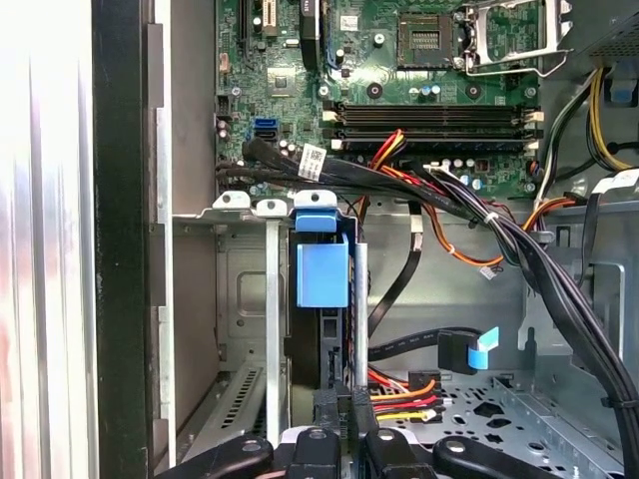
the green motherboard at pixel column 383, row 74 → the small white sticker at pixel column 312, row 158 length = 120 millimeters.
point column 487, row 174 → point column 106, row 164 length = 259 millimeters.
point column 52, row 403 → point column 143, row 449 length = 244 millimeters.
